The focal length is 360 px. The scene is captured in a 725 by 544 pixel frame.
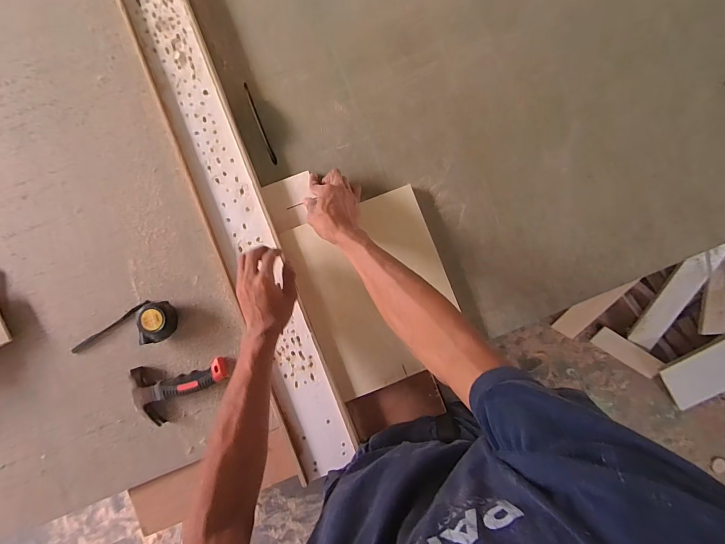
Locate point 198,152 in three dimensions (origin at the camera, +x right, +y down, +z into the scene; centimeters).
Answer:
(-28.4, -20.7, 61.8)

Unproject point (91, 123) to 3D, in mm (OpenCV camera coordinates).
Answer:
(-476, -260, 626)

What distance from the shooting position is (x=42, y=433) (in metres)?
0.601

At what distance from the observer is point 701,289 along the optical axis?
121.0 centimetres

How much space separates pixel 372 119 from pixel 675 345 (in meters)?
1.467

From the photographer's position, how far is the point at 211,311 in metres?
0.628

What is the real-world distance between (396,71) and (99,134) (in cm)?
53.8

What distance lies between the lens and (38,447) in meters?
0.604

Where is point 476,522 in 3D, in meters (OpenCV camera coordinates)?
(0.084, 0.185, 0.264)

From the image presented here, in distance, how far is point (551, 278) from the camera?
25.49 inches

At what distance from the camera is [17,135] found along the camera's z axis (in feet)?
2.021

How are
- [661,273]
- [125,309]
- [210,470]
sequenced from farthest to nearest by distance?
[661,273], [125,309], [210,470]

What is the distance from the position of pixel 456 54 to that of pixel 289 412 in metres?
0.704

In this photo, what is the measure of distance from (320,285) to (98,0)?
2.055 feet

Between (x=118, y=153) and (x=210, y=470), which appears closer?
(x=210, y=470)

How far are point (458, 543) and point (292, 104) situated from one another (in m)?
0.655

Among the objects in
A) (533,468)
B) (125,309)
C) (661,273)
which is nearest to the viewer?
(533,468)

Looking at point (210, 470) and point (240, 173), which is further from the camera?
point (240, 173)

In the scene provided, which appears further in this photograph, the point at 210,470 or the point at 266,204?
the point at 266,204

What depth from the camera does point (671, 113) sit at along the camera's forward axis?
2.127ft

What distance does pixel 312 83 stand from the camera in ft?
2.109

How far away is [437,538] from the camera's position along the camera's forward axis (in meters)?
0.269

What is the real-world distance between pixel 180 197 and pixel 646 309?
1595mm
